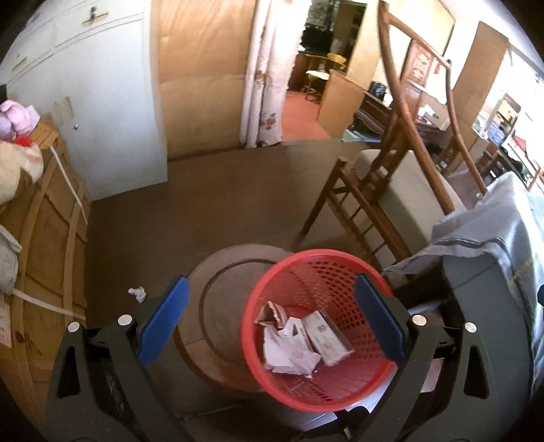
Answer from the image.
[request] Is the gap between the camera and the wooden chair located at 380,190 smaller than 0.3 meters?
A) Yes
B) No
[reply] B) No
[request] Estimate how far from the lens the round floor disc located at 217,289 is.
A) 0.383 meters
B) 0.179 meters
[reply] A) 0.383 meters
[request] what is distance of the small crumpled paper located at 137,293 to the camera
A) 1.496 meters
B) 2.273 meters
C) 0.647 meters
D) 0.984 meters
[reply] C) 0.647 meters
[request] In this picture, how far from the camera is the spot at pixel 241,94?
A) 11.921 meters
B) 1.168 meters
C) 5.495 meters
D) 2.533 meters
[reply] B) 1.168 meters
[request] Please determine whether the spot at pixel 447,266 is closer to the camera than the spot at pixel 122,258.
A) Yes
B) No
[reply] A) Yes
